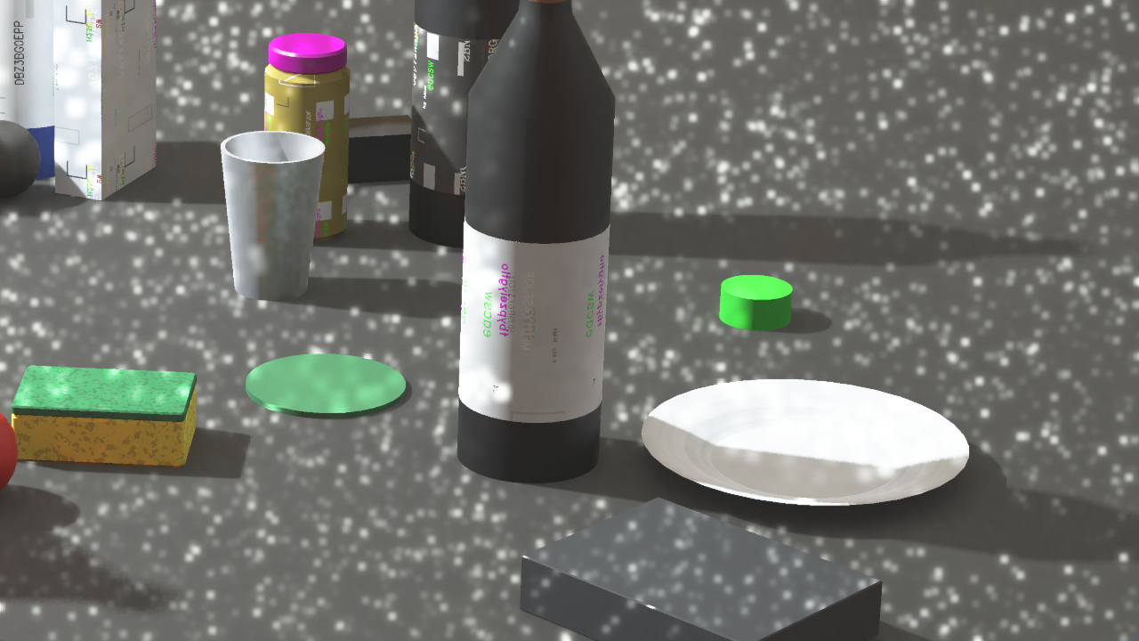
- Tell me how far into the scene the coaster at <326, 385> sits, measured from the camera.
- 2.44 m, roughly.
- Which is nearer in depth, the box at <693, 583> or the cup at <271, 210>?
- Closer: the box
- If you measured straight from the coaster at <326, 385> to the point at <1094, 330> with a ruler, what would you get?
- About 0.54 m apart.
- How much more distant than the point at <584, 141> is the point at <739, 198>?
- Something like 0.59 m.
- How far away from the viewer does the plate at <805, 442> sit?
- 2.39 m, roughly.
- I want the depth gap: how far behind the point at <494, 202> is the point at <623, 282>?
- That's about 0.39 m.
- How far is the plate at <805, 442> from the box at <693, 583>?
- Best guess: 0.30 m.
